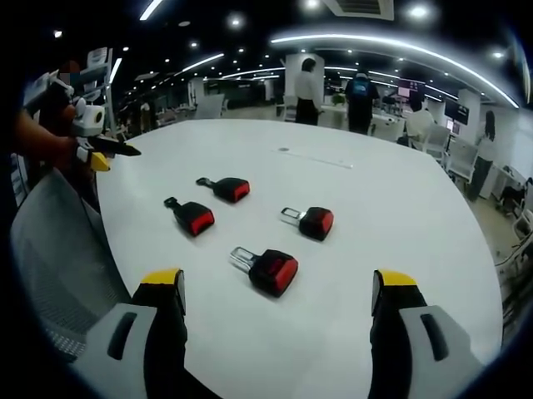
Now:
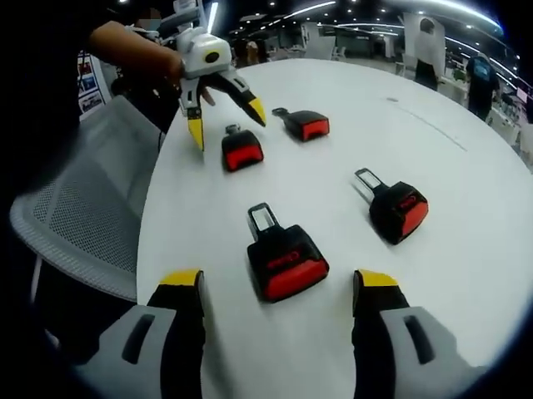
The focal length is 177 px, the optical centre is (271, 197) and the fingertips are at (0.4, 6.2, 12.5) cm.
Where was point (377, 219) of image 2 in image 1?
[306, 230]
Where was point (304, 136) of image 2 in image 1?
[235, 198]
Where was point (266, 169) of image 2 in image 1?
[218, 228]
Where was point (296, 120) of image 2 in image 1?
[226, 188]
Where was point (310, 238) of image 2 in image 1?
[279, 252]
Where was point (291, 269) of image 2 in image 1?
[280, 268]
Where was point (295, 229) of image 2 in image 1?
[268, 252]
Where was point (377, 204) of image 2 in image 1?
[302, 223]
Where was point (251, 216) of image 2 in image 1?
[235, 256]
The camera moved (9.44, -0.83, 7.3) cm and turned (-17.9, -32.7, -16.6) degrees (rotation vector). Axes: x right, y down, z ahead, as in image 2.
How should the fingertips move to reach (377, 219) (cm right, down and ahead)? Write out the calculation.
Same point in image 1: (306, 230)
Lens distortion: too large to triangulate
Depth ≈ 14.7 cm
Right of the camera ≈ 10.1 cm
Down from the camera ≈ 2.1 cm
From the fingertips = (right, down, depth) − fingertips = (10.1, 2.1, 14.7) − (0.4, 6.2, 12.5) = (9.7, -4.1, 2.2) cm
Between the fingers? no
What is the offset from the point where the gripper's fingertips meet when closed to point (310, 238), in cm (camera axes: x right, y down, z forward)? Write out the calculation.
Same point in image 1: (279, 252)
Lens distortion: small
With the camera's turn undone = (279, 252) rotated by (17.9, 32.7, 16.6) degrees = (380, 215)
Parallax in x = 380 − 310 = 70 px
Pixels from centre = 380 − 271 = 109 px
Depth = (focal length × move right − pixels from centre × move ahead) ÷ parallax = (177 × 9.44 − 109 × 7.3) ÷ 70 = (1670.88 − 795.7) ÷ 70 = 875.18 ÷ 70 = 12.5 cm
Right of the camera ≈ 2.8 cm
Down from the camera ≈ 3.1 cm
From the fingertips = (right, down, depth) − fingertips = (2.8, 3.1, 12.5) − (0.4, 6.2, 12.5) = (2.4, -3.1, 0.0) cm
Between the fingers? no
